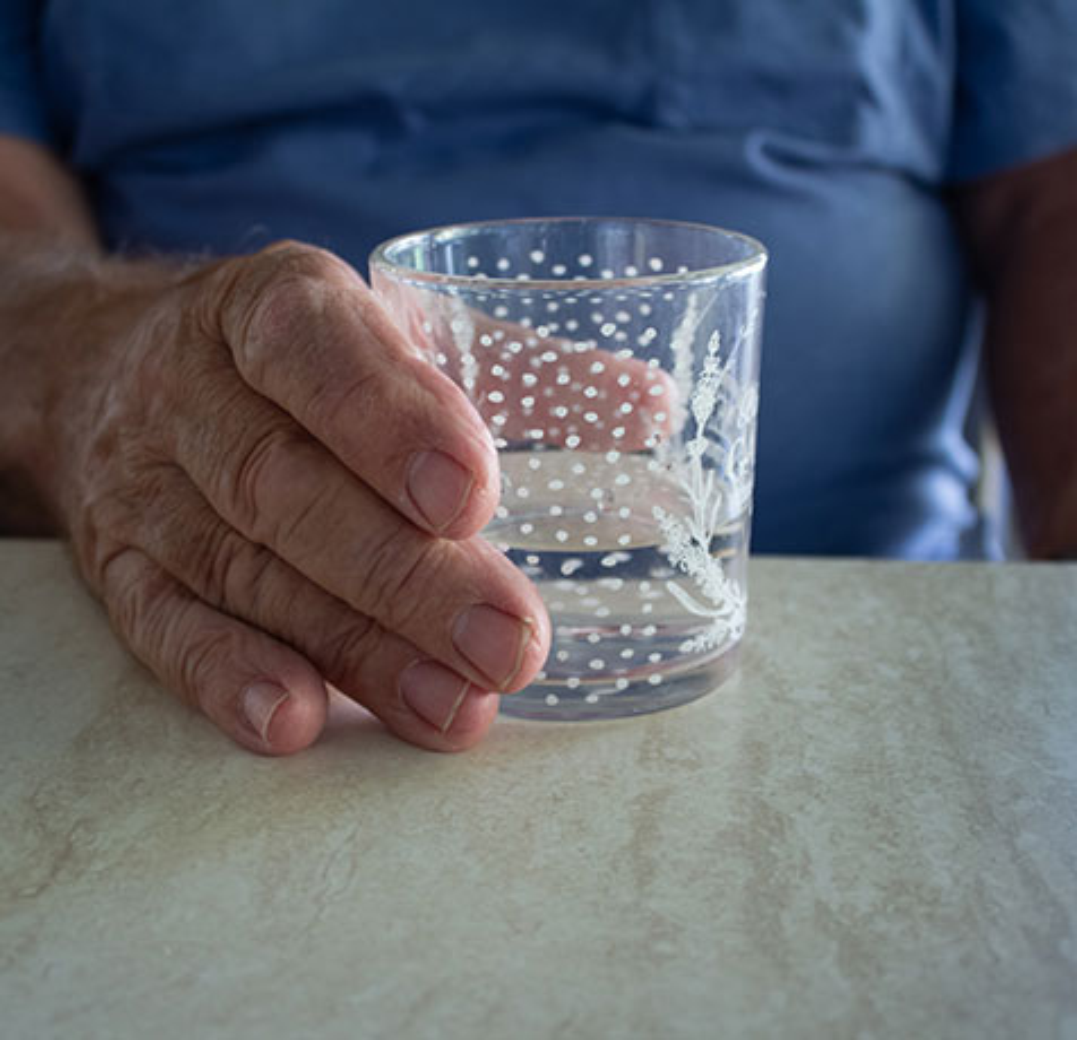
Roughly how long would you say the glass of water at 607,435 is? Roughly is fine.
4 in

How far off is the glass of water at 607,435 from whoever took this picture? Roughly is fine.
16 in

